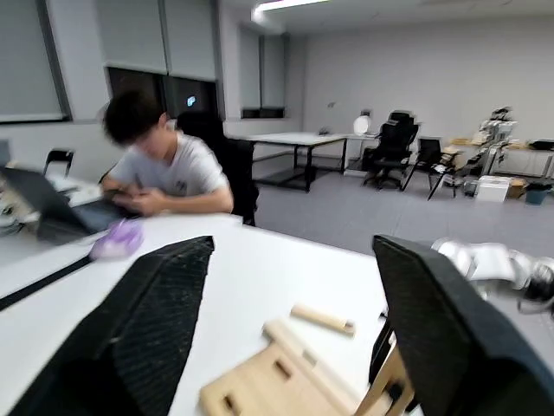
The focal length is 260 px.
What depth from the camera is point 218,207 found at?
1.002m

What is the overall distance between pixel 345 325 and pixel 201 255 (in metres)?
0.467

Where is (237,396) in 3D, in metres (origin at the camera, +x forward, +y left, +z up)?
(0.357, 0.065, -0.232)

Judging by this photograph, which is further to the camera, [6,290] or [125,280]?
[6,290]

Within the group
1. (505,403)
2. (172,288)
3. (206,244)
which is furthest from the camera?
(206,244)

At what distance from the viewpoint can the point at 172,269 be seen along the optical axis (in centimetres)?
7.2

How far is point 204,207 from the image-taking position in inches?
38.86

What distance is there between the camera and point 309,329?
0.492m

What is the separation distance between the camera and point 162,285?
6.7 cm

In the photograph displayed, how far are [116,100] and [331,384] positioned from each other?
1061 millimetres

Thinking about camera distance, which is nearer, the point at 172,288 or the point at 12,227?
the point at 172,288

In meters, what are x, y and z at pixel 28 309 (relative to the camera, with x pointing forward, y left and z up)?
(0.513, 0.507, -0.167)

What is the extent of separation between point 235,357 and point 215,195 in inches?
26.99

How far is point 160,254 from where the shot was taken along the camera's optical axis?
0.074 m

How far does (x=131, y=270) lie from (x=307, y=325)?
1.560 feet

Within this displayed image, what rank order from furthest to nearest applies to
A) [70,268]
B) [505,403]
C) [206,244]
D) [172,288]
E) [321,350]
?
[70,268] > [321,350] > [206,244] > [172,288] > [505,403]

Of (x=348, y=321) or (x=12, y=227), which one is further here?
(x=12, y=227)

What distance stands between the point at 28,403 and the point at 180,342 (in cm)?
3.3

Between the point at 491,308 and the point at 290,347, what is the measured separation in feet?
1.394

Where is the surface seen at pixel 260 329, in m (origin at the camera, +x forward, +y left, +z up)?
(0.488, 0.047, -0.194)

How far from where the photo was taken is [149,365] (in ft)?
0.195

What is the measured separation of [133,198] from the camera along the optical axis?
0.924 metres

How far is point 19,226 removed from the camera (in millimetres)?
838
